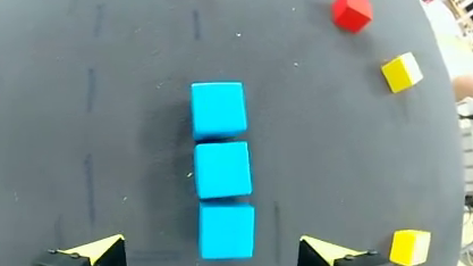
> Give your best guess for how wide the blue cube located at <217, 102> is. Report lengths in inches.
1.2 inches
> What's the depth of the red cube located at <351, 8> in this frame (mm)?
162 millimeters
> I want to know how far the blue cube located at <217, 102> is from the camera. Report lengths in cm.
13.8 centimeters
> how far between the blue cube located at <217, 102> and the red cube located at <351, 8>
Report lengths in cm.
16.4 centimeters
